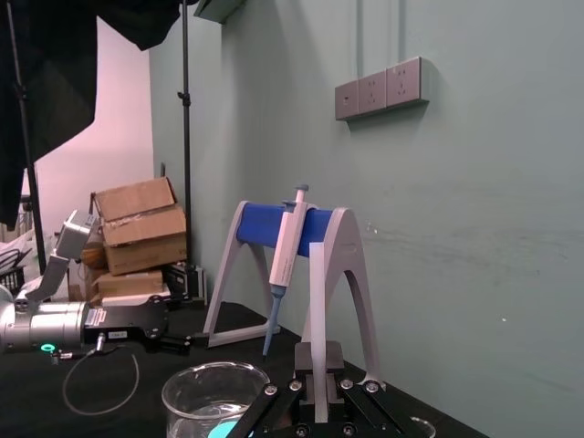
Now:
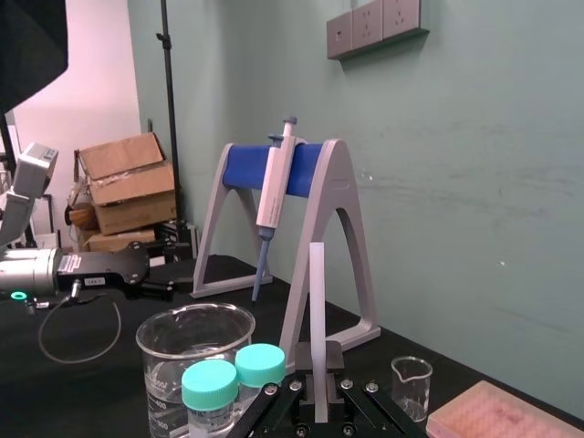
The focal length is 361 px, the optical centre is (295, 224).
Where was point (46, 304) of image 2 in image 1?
[70, 354]
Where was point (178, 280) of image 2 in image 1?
[195, 335]
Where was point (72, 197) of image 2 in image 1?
hidden
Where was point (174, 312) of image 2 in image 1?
[194, 370]
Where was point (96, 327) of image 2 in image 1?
[111, 376]
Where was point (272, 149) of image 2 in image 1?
[285, 213]
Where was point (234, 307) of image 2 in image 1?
[251, 367]
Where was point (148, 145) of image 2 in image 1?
[161, 189]
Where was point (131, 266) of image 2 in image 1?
[152, 321]
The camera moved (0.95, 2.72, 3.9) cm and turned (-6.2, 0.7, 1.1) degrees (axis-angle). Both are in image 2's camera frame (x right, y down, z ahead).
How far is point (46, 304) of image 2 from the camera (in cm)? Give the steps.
Same point in image 1: (70, 354)
Lens distortion: small
Corrected for the turn = (70, 354) rotated by (6.2, -0.7, -1.1) degrees = (73, 316)
Disparity in x = 73 - 46 = 27 px
Pixels from centre = 73 - 295 = -222 px
Depth = (focal length * move right - pixels from centre * move ahead) / disparity = (361 * 0.95 - (-222) * 3.9) / 27 = (342.95 - (-865.8)) / 27 = 1208.75 / 27 = 44.8 cm
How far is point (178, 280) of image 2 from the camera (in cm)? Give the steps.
Same point in image 1: (195, 335)
Lens distortion: small
Corrected for the turn = (195, 335) rotated by (6.2, -0.7, -1.1) degrees = (195, 296)
Disparity in x = 195 - 178 = 17 px
Pixels from centre = 195 - 295 = -100 px
Depth = (focal length * move right - pixels from centre * move ahead) / disparity = (361 * 0.95 - (-100) * 3.9) / 17 = (342.95 - (-390)) / 17 = 732.95 / 17 = 43.1 cm
